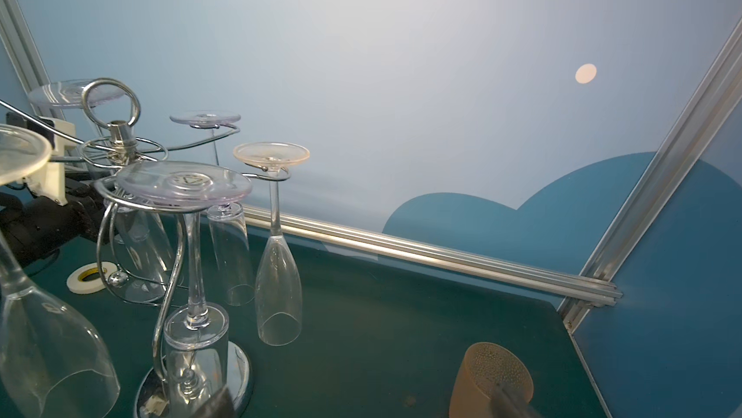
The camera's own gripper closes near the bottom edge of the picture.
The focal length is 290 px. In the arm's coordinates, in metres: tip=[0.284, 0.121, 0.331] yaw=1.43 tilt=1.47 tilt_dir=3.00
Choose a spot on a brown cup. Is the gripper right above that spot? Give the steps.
Brown cup: at (490, 365)
Where the gripper would land: below the image
Error right in the image: about 0.199 m
Error up in the image: about 0.181 m
Image right, in the arm's axes = (cos(yaw), sin(yaw)) = (cos(1.43), sin(1.43)) = (0.140, 0.990)
Image up, in the arm's axes = (-sin(yaw), cos(yaw)) = (-0.990, 0.140)
Move = error right * image right + error up * image up = 0.199 * (0.140, 0.990) + 0.181 * (-0.990, 0.140) = (-0.151, 0.222) m
Goal = tip + move = (0.284, 0.121) + (-0.151, 0.222) = (0.133, 0.343) m
Distance to move = sqrt((-0.151)^2 + 0.222^2) = 0.268 m
Lined up (within 0.02 m)? 0.268 >= 0.02, so no
